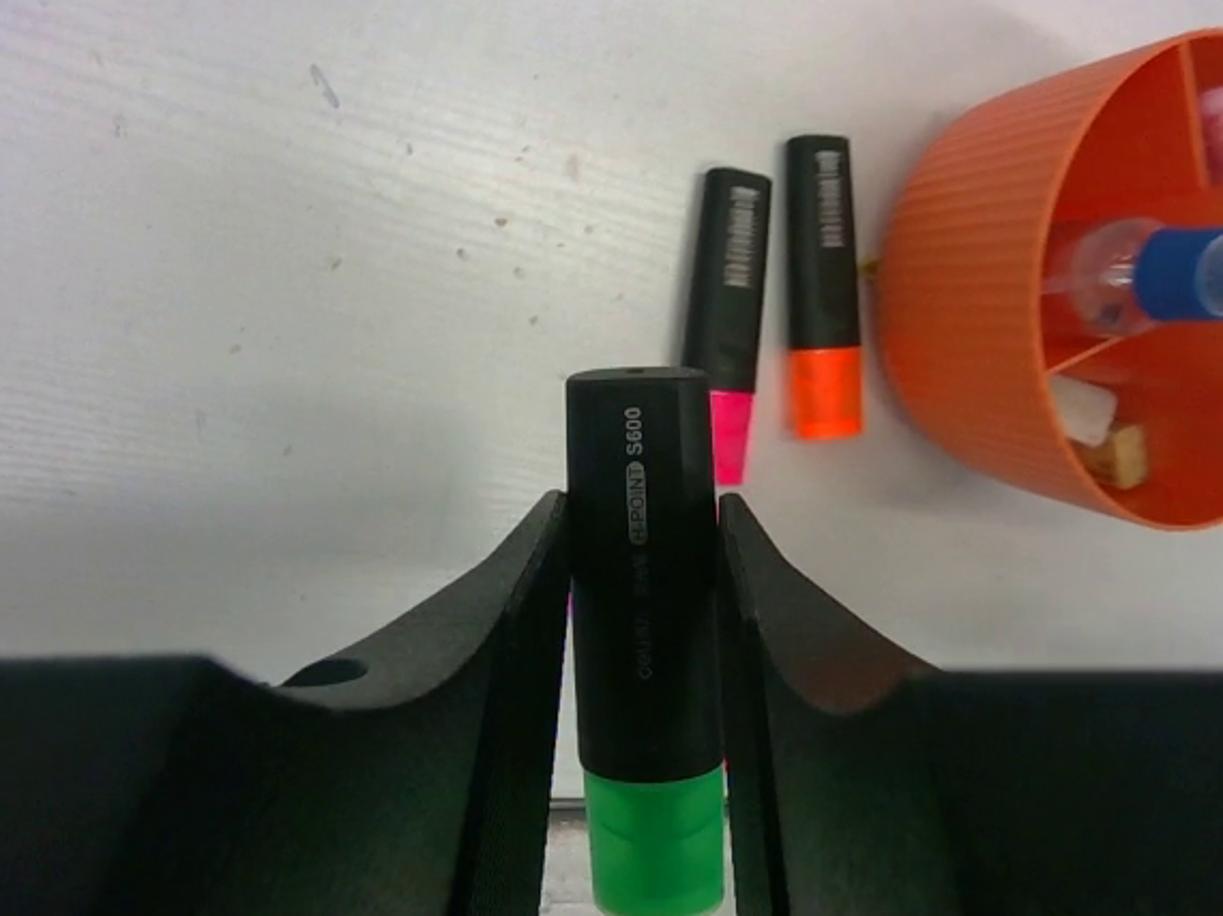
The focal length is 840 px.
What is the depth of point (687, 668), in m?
0.143
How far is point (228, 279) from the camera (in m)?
0.230
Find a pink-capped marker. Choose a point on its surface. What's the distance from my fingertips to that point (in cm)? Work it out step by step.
Where the fingertips would meet: pixel (636, 559), depth: about 14.8 cm
Pink-capped marker: pixel (726, 340), depth: about 27.5 cm
Forward = object depth - fingertip depth = 27.5 - 14.8 = 12.7 cm
Right of the fingertips: about 2.2 cm
Down from the fingertips: about -5.1 cm
Straight-line distance = sqrt(forward^2 + right^2 + down^2) = sqrt(12.7^2 + 2.2^2 + (-5.1)^2) = 13.9 cm
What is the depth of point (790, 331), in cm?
29.6
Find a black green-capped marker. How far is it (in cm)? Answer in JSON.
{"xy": [640, 631], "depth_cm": 14.1}
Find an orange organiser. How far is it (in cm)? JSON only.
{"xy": [994, 331], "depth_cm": 23.5}
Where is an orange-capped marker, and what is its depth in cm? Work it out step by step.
Pixel: (822, 286)
Edges: (817, 135), (825, 438)
Size in the image = sqrt((825 - 817)^2 + (438 - 135)^2) = 303 px
Actual size: about 10.4 cm
Depth = focal length * actual size / size in the image = 840 * 10.4 / 303 = 28.8 cm
